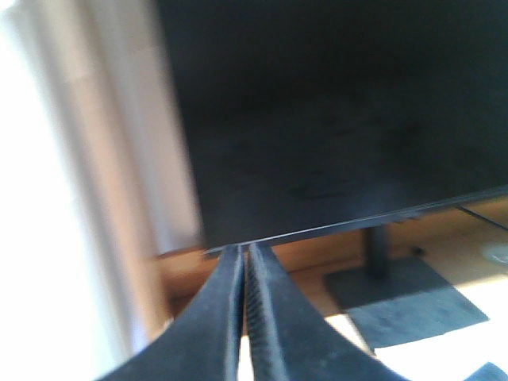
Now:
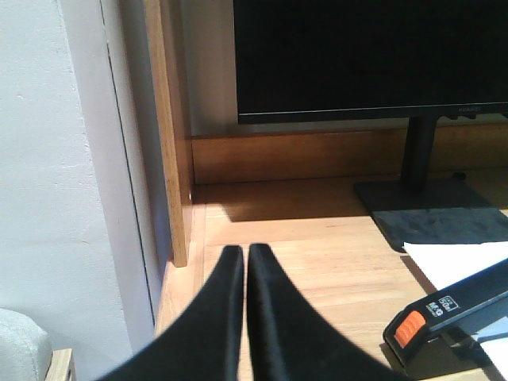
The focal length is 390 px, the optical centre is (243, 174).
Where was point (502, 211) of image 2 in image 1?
[460, 291]
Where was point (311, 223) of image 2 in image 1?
hidden
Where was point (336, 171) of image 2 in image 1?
[304, 264]
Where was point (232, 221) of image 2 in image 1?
hidden
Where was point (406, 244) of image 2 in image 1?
[377, 351]
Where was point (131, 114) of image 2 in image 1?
[99, 256]
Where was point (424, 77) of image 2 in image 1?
[365, 194]
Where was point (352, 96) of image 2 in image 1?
[304, 219]
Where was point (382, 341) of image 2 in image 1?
out of view
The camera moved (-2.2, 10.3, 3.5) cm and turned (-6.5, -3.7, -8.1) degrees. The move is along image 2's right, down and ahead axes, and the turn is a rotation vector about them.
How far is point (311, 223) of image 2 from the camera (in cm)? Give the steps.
Same point in image 1: hidden, so can't triangulate
Estimated depth ≈ 54.8 cm
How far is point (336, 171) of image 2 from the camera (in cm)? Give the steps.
Same point in image 1: (304, 264)
Lens distortion: small
With the camera's turn undone = (304, 264) rotated by (6.5, 3.7, 8.1) degrees = (318, 229)
Disparity in y = 229 - 171 = 58 px
Pixels from centre = 229 - 174 = 55 px
Depth = (focal length × move down - pixels from centre × move ahead) / disparity = (390 × 10.3 - 55 × 3.5) / 58 = (4017 - 192.5) / 58 = 3824.5 / 58 = 65.9 cm
